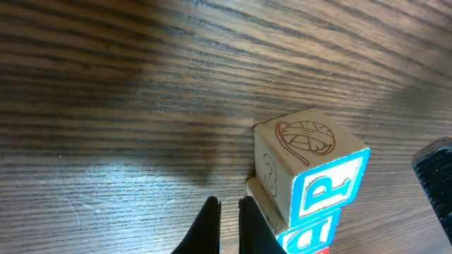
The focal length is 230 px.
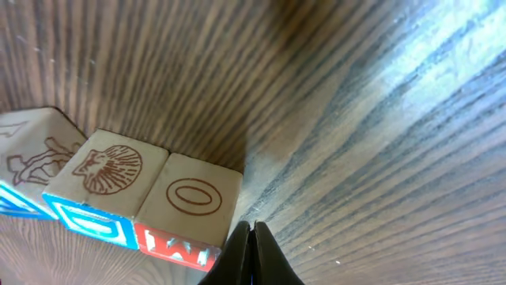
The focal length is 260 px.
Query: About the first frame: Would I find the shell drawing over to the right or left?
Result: right
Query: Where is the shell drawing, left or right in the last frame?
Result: left
